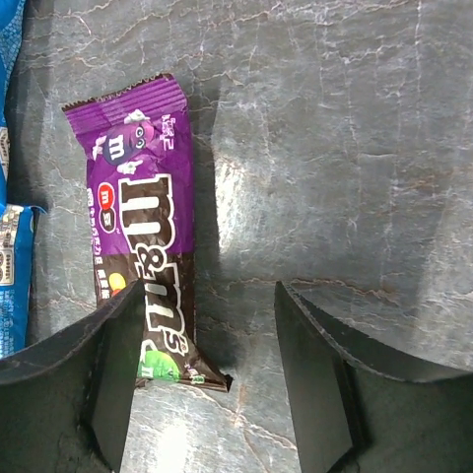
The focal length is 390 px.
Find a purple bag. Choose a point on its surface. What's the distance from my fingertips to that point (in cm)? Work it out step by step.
Where the fingertips would meet: pixel (210, 291), depth ≈ 14.9 cm
Purple bag: pixel (132, 132), depth ≈ 15.1 cm
Forward = object depth − fingertip depth = 15.1 − 14.9 = 0.2 cm
Right of the fingertips ≈ -3.0 cm
Down from the fingertips ≈ -6.2 cm
Straight-line distance = √(forward² + right² + down²) = √(0.2² + (-3.0)² + (-6.2)²) = 6.9 cm
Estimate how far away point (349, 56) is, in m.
0.135
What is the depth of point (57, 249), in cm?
19.4
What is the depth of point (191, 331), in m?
0.149
